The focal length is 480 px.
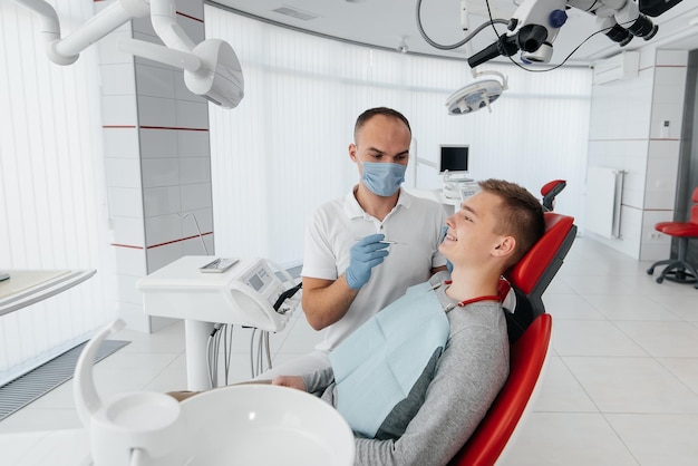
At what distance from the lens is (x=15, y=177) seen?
8.32 feet

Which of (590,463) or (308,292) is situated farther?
(590,463)

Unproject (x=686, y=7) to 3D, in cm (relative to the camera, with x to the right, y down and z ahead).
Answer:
(274, -183, 391)

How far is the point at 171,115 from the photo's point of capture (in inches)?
126

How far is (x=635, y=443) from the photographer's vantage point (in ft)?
6.75

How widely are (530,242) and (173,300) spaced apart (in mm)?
1084

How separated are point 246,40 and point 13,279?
3262 mm

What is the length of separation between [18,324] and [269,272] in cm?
181

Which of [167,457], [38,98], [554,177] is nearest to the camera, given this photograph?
[167,457]

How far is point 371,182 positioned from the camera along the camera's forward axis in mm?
1568

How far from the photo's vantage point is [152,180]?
3094 millimetres

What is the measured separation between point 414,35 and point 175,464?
5.14 meters

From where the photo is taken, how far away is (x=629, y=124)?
5.47m

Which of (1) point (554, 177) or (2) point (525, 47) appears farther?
(1) point (554, 177)

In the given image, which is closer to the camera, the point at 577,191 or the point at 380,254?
the point at 380,254

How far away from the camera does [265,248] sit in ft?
15.3

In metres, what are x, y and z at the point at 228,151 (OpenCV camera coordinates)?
(-1.02, -0.69, 4.06)

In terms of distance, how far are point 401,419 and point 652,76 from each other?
5331 mm

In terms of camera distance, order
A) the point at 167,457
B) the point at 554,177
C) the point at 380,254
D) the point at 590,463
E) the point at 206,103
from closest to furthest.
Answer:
1. the point at 167,457
2. the point at 380,254
3. the point at 590,463
4. the point at 206,103
5. the point at 554,177

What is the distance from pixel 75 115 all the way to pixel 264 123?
181 cm

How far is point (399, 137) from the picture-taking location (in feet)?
5.04

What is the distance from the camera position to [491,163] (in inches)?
259

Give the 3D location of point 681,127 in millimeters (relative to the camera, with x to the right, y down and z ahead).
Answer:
(3445, -1091, 4988)
